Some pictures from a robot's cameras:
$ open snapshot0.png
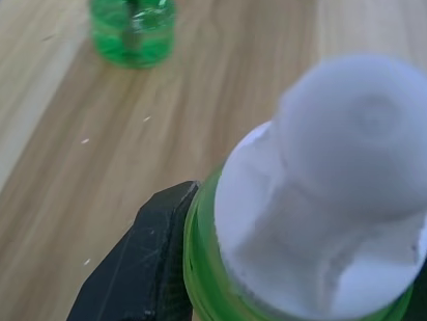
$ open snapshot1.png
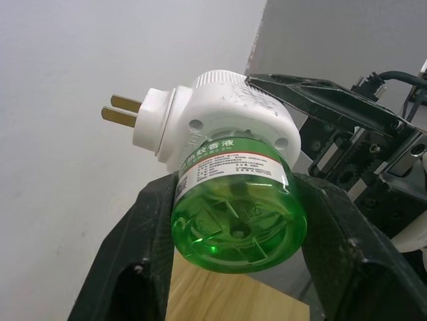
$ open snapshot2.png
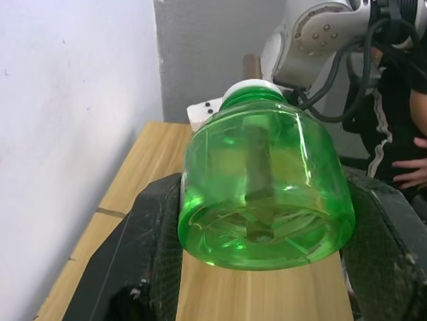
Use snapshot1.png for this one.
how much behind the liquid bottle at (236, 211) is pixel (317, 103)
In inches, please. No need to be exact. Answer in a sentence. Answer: Compared with the liquid bottle at (236, 211), pixel (317, 103) is farther from the lens by 1 inch.
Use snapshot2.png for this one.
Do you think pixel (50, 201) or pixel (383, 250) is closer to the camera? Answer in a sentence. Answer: The nearer to the camera, of pixel (50, 201) and pixel (383, 250), is pixel (383, 250).
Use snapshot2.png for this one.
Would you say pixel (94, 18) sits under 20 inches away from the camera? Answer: Yes.
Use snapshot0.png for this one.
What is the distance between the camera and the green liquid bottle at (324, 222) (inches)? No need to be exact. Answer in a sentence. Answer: Measured from the camera, the green liquid bottle at (324, 222) is 2 inches away.
